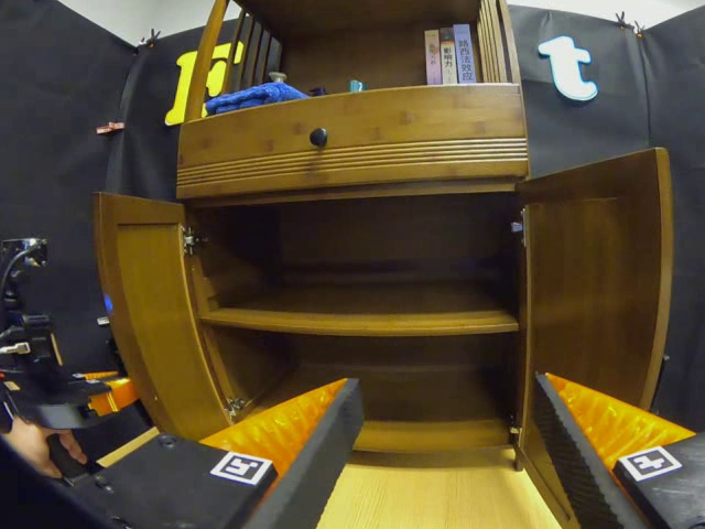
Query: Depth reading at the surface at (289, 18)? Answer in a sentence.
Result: Along the camera's viewing axis, the surface at (289, 18) is 65.3 centimetres out.
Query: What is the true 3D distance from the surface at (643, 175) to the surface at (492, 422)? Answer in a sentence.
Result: The actual distance between the surface at (643, 175) and the surface at (492, 422) is close to 56.7 centimetres.
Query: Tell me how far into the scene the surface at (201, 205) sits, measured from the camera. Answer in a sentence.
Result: The surface at (201, 205) has a depth from the camera of 51.6 centimetres.
